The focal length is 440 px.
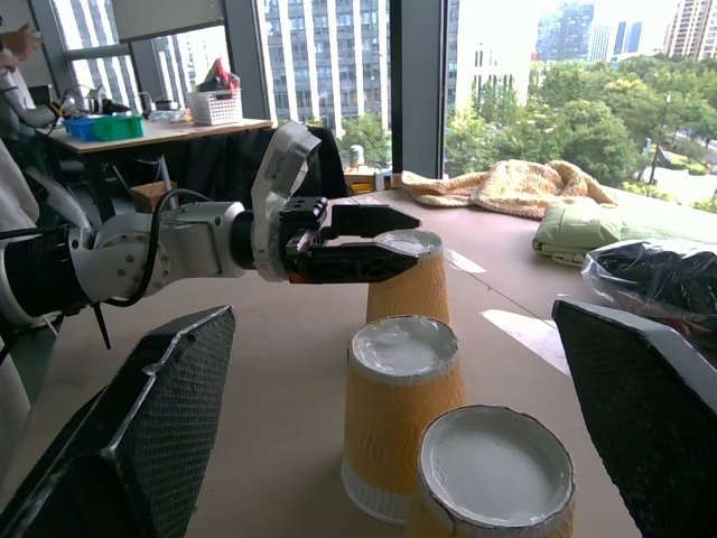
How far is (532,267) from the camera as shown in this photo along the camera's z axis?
47.5 centimetres

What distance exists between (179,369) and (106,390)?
0.011 meters

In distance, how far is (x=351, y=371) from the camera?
0.225m

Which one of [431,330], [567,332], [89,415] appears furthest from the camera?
[431,330]

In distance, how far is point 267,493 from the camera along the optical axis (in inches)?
9.64

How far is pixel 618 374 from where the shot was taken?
7.6 centimetres

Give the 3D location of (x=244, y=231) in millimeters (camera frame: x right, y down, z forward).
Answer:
(-80, -27, 333)

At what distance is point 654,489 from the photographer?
6.9cm

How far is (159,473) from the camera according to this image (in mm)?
65

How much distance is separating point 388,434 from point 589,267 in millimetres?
299

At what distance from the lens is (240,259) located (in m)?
0.341

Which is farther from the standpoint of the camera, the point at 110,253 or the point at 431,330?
the point at 110,253

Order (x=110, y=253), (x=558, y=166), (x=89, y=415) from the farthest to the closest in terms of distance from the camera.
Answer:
1. (x=558, y=166)
2. (x=110, y=253)
3. (x=89, y=415)

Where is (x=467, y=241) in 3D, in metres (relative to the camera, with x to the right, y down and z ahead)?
(0.145, -0.033, 0.560)

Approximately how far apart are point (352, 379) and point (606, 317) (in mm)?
157

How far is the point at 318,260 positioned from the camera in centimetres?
30.0

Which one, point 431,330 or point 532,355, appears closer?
point 431,330

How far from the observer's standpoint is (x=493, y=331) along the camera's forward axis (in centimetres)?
36.8

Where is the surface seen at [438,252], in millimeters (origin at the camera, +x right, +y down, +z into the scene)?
(61, -11, 315)

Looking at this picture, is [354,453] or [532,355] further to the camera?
[532,355]

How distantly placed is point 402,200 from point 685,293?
1.557 feet

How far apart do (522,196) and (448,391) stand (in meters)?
0.530
